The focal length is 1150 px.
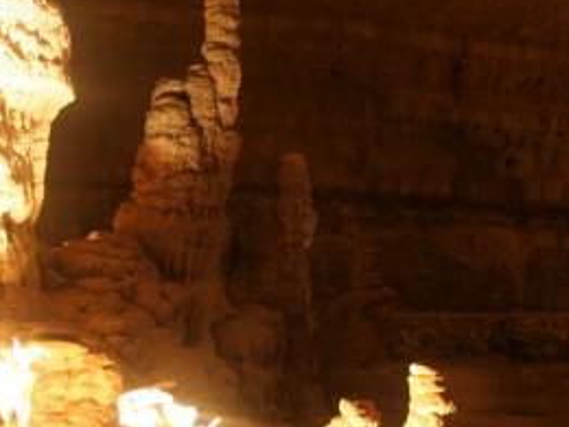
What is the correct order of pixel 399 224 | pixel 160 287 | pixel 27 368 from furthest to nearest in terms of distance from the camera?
pixel 399 224 → pixel 160 287 → pixel 27 368

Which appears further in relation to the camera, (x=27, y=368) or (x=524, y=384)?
(x=524, y=384)

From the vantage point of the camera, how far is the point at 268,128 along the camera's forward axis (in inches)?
579

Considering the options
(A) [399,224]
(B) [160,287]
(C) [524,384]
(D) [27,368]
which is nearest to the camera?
(D) [27,368]

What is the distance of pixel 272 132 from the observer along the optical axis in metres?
14.7

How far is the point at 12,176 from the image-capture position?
8.52 meters

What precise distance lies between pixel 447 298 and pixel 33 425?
8.56 meters

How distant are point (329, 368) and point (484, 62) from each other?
6176 mm

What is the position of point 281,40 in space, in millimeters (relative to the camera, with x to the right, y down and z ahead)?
(-54, -2204, 15037)

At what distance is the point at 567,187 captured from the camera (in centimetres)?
1632

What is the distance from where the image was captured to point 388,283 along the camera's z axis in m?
14.7

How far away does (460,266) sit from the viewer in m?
15.2

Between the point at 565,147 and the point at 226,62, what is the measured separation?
7.38m

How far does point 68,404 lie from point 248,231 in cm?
399

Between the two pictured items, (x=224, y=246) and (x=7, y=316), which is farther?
(x=224, y=246)

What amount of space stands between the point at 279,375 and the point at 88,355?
9.82ft

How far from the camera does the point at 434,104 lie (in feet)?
51.8

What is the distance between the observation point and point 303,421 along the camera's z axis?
10.4 m

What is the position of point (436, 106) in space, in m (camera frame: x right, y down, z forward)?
(2.03, -1.42, 15.80)

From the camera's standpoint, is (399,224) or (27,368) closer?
(27,368)

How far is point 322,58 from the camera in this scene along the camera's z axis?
1524 centimetres

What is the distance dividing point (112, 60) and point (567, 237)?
6.54m

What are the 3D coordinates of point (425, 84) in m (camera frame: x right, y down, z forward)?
(1.88, -1.71, 15.78)
